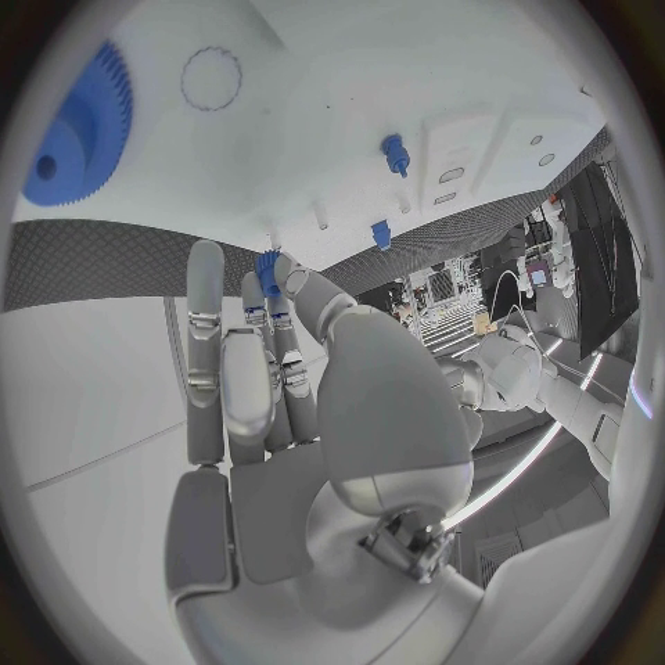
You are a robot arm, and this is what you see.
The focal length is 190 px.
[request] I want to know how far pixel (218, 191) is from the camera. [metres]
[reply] 0.090 metres
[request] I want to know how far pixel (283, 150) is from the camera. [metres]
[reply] 0.082 metres
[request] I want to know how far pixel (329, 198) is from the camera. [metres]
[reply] 0.135 metres
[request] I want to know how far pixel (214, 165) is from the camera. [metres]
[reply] 0.072 metres
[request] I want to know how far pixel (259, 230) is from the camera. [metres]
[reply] 0.145 metres
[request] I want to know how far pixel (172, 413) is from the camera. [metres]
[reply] 0.662 metres
